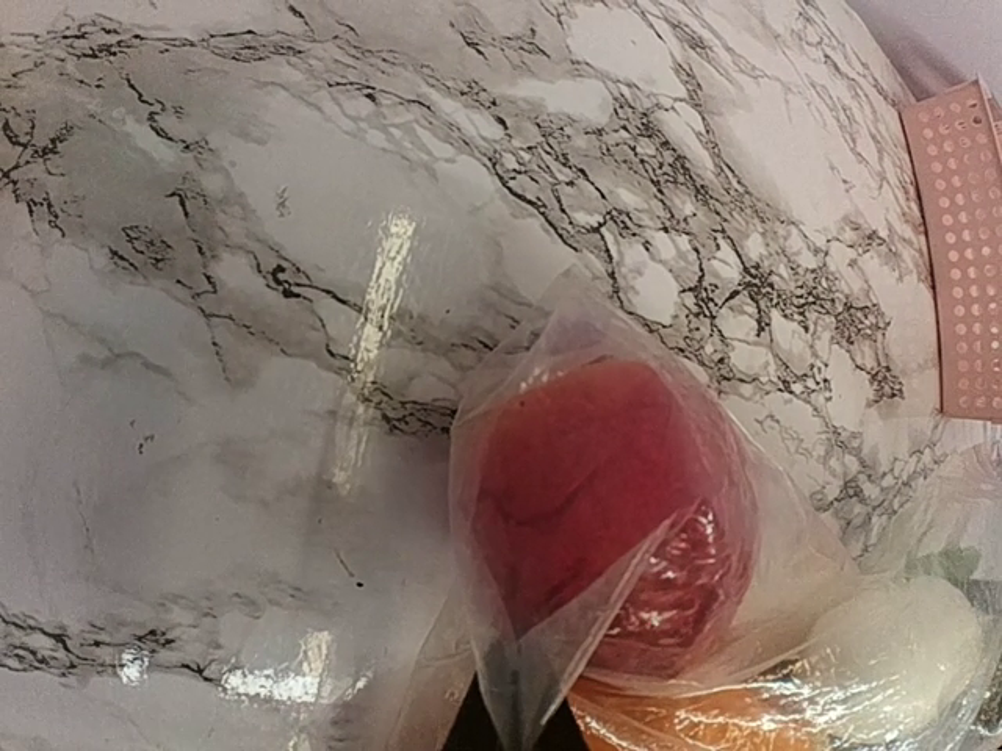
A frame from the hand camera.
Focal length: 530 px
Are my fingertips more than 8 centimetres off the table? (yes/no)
no

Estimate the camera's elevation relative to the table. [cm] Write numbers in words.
thirteen centimetres

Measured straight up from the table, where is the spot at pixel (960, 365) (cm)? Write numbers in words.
two centimetres

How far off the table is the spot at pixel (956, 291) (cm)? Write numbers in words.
two centimetres

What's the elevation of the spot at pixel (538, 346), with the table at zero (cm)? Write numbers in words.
zero centimetres

